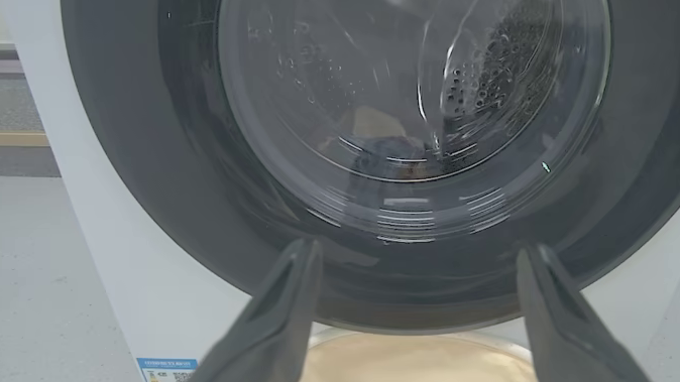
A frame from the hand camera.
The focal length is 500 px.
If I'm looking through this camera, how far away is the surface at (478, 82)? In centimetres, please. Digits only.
40.0
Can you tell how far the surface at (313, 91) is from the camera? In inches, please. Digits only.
16.4
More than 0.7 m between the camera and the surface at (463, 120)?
no
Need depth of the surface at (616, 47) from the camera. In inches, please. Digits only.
13.0
